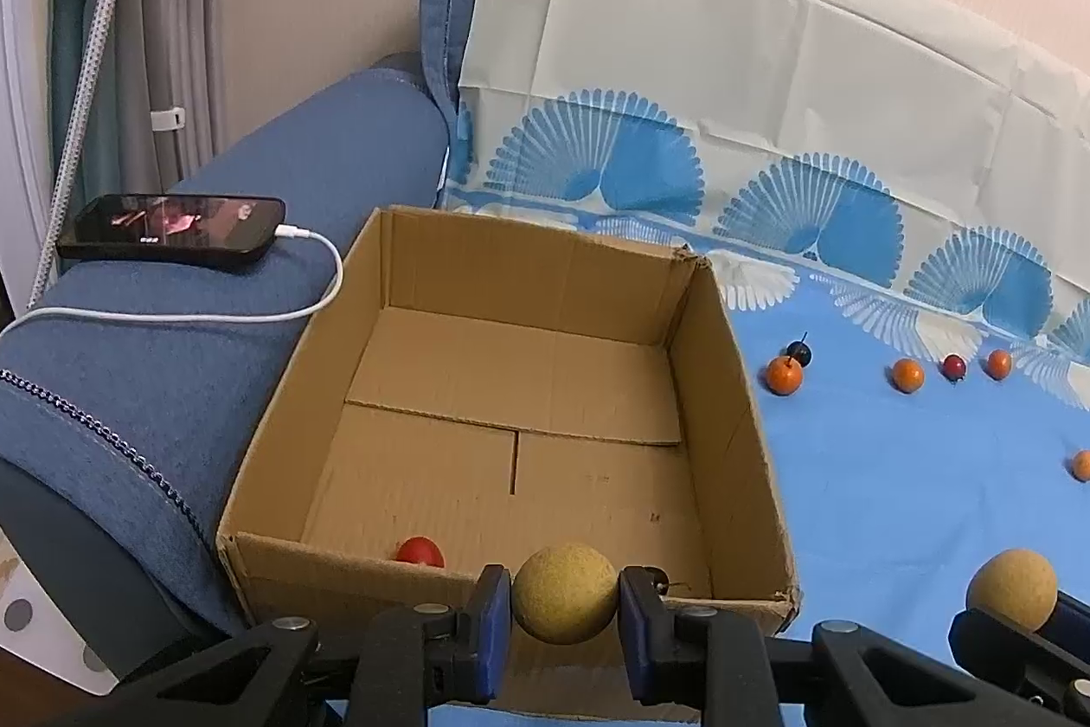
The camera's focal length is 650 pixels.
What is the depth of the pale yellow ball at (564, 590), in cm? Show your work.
Physical size ≈ 2.2 cm
Edge pixels: (564, 544), (564, 644)
Apparent size = 644 - 544 = 100 px
Distance = focal length × physical size / apparent size = 650 × 2.2 / 100 = 14.3 cm
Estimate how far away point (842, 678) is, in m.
0.08
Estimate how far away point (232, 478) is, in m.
0.32
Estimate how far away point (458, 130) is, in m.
0.73
